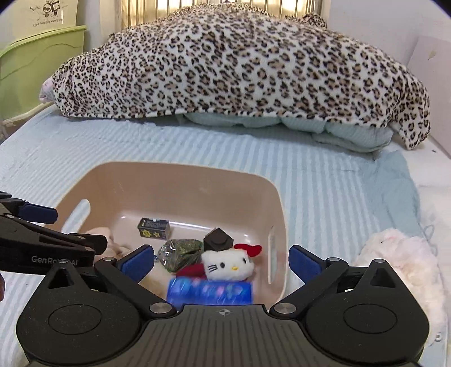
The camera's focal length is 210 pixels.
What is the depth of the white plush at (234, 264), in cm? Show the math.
Physical size ≈ 6.7 cm
Opposite edges: (203, 264), (254, 264)
Apparent size = 254 - 203 = 51 px
Distance from the camera = focal length × physical size / apparent size = 210 × 6.7 / 51 = 27.6 cm
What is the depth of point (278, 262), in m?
0.21
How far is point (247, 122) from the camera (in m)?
0.60
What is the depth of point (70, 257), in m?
0.11
